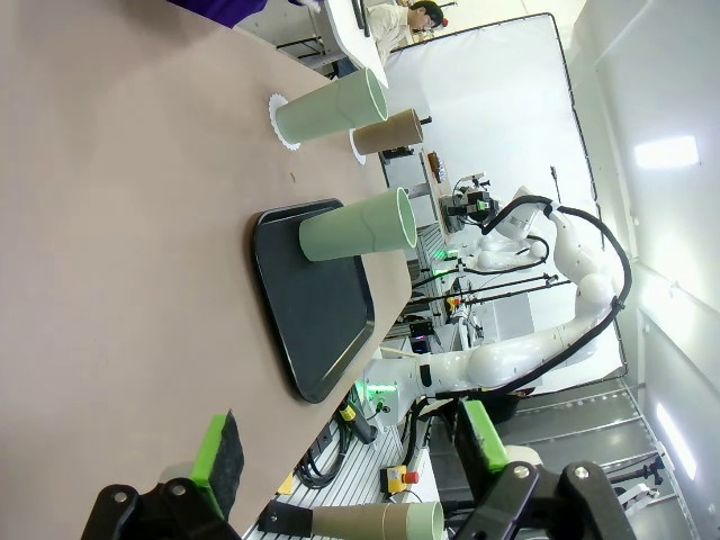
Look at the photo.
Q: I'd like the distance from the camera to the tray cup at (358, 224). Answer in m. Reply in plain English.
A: Estimated at 0.55 metres.
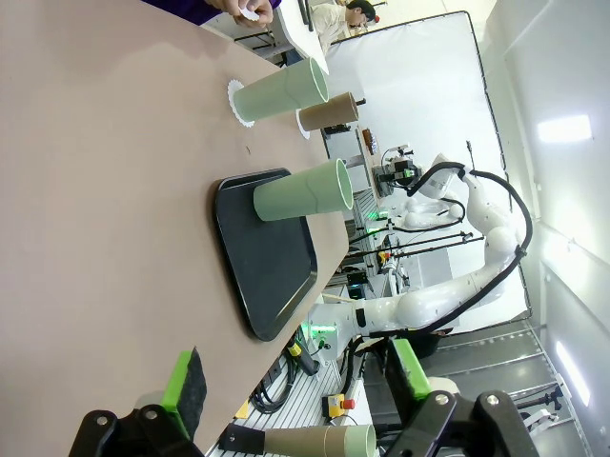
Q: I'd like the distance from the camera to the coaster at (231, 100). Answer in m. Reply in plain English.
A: Estimated at 0.58 metres.
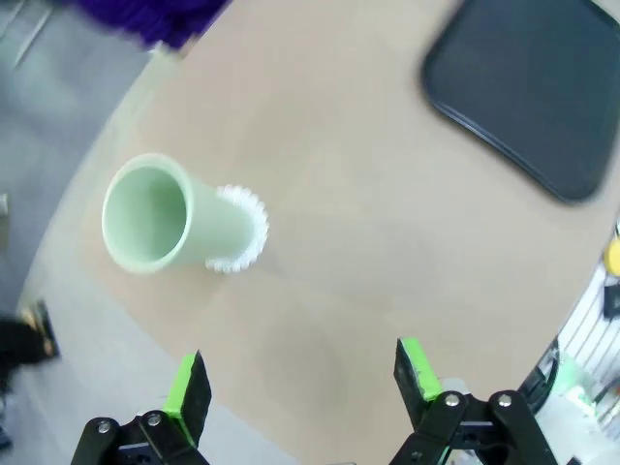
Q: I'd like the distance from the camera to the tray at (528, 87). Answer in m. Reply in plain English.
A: Estimated at 0.34 metres.
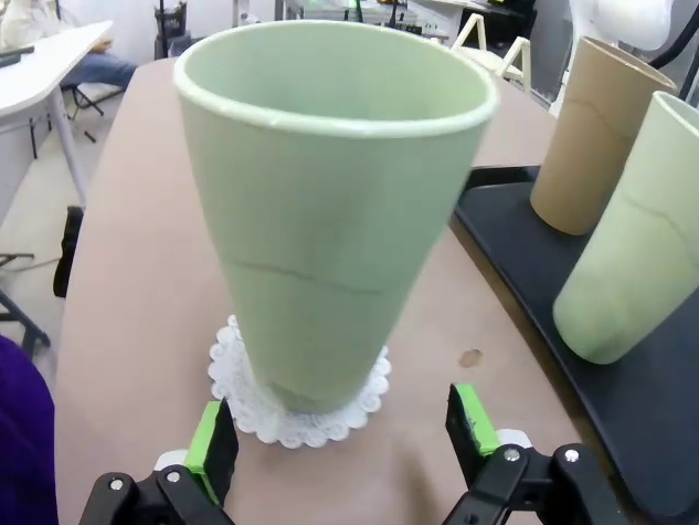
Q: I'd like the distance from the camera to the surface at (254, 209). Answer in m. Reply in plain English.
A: Estimated at 0.09 metres.
